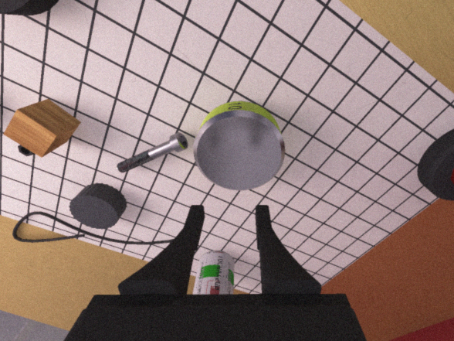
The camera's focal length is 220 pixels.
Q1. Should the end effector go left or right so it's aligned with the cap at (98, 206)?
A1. left

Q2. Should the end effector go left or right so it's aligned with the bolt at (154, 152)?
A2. left

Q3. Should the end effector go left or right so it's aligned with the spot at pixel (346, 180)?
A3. right

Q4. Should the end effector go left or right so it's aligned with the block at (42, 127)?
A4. left

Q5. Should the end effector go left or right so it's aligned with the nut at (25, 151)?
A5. left

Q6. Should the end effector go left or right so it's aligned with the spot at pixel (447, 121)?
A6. right

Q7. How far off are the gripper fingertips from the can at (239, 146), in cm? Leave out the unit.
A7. 6.1

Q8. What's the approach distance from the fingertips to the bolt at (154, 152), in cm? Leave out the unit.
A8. 7.5

